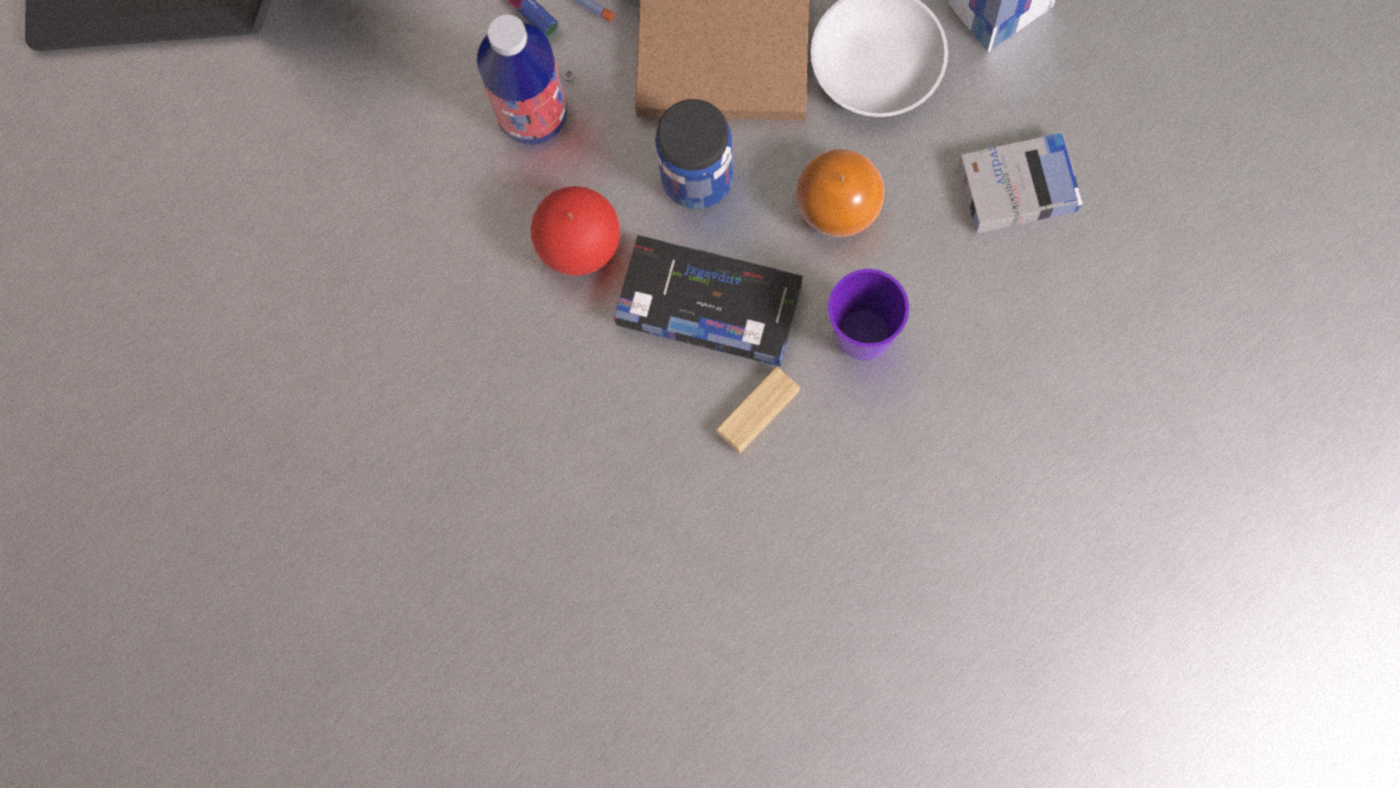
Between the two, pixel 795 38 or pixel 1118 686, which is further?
pixel 795 38

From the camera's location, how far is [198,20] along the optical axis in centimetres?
183.3

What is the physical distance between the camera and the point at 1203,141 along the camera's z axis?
1.79 m

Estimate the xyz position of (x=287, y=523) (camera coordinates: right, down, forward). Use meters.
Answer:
(-0.354, 0.111, 1.741)

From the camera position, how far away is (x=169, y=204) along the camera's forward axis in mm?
1808

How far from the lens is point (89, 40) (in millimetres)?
1832

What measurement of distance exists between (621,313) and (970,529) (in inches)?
13.78

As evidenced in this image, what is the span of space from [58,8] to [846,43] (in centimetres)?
71.4

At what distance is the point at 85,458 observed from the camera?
5.773 feet

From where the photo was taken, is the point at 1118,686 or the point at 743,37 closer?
the point at 1118,686

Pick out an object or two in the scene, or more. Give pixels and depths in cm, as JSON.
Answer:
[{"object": "block", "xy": [758, 409], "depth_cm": 173.1}]

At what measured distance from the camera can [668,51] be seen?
1.80 metres

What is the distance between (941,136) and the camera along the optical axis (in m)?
1.80

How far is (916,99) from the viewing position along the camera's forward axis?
1786 mm

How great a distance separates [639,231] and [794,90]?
18.5cm

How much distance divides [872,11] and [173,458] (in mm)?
731

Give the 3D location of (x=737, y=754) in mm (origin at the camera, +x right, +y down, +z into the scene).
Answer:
(31, 300, 1686)
